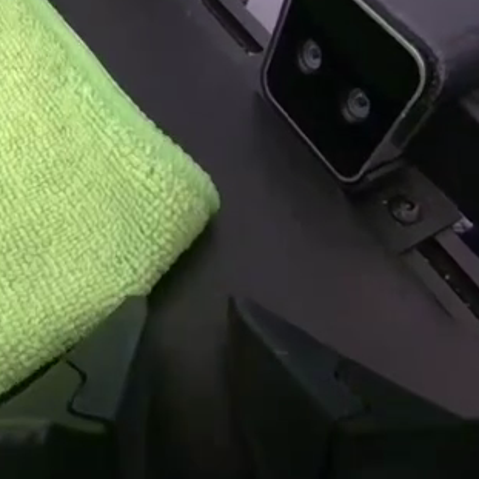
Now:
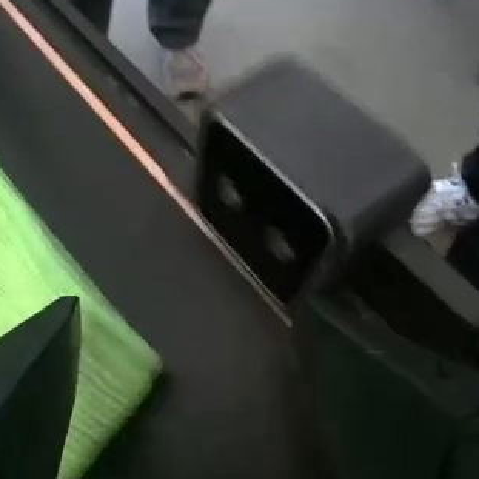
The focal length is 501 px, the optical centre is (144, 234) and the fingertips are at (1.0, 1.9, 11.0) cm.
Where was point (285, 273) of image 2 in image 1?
[354, 138]
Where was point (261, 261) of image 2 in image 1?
[327, 131]
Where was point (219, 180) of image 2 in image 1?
[299, 47]
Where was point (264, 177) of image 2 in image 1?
[355, 27]
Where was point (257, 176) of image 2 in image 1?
[348, 27]
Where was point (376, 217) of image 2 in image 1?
[465, 69]
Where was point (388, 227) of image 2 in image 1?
[472, 85]
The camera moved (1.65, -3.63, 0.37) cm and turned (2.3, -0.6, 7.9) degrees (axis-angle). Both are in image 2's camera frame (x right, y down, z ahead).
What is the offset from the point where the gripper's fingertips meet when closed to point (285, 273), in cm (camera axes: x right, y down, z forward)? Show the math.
Same point in image 1: (354, 138)
Lens distortion: small
Corrected for the turn = (354, 138) rotated by (-2.3, 0.6, -7.9) degrees = (345, 130)
Disparity in y = 130 − 273 = -143 px
Pixels from centre = 130 − 234 = -104 px
Depth = (focal length × move down − pixels from centre × move ahead) / disparity = (501 × (-3.63) − (-104) × 0.37) / (-143) = (-1818.63 − (-38.48)) / (-143) = -1780.15 / (-143) = 12.4 cm
Right of the camera = (x − centre x) × depth / focal length = (285 − 144) × 12.4 / 501 = 3.5 cm
Down from the camera = (y − centre y) × depth / focal length = (273 − 234) × 12.4 / 501 = 1.0 cm
Offset = (right, down, depth) − fingertips = (3.5, 1.0, 12.4) − (1.0, 1.9, 11.0) = (2.5, -0.9, 1.4) cm
Between the fingers? no
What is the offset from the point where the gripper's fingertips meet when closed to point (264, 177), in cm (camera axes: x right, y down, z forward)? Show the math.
Same point in image 1: (355, 27)
Lens distortion: small
Corrected for the turn = (355, 27) rotated by (-2.3, 0.6, -7.9) degrees = (329, 22)
Disparity in y = 22 − 177 = -155 px
Pixels from centre = 22 − 234 = -212 px
Depth = (focal length × move down − pixels from centre × move ahead) / disparity = (501 × (-3.63) − (-212) × 0.37) / (-155) = (-1818.63 − (-78.44)) / (-155) = -1740.19 / (-155) = 11.2 cm
Right of the camera = (x − centre x) × depth / focal length = (264 − 144) × 11.2 / 501 = 2.7 cm
Down from the camera = (y − centre y) × depth / focal length = (177 − 234) × 11.2 / 501 = -1.3 cm
Offset = (right, down, depth) − fingertips = (2.7, -1.3, 11.2) − (1.0, 1.9, 11.0) = (1.7, -3.2, 0.2) cm
Between the fingers? no
